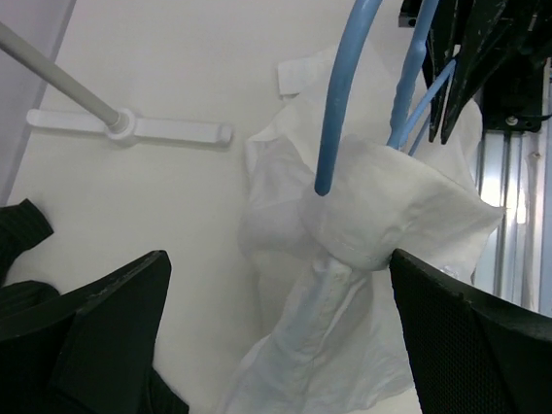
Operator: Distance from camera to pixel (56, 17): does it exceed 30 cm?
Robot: yep
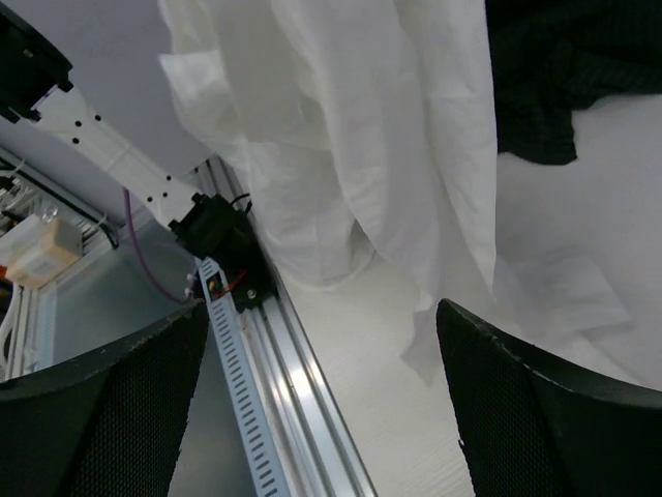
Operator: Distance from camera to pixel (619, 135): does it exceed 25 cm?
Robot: yep
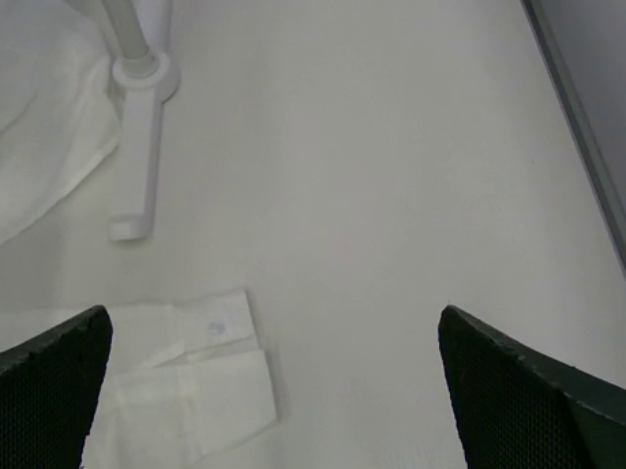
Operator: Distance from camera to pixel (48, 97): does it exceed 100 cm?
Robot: nope
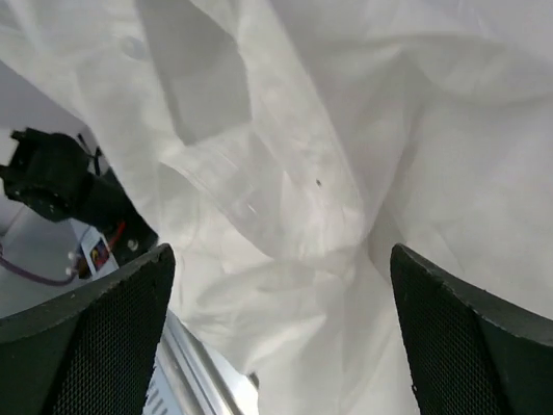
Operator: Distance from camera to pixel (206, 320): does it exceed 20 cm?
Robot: yep
